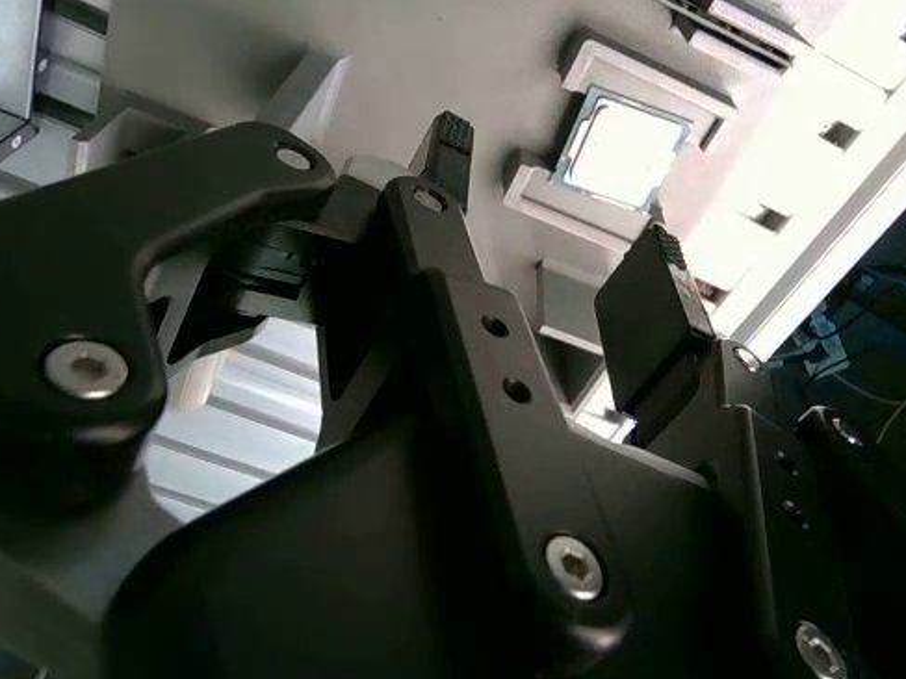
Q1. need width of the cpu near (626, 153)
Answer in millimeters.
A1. About 36 millimeters.

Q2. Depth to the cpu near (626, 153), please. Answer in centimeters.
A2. About 25.1 centimeters.

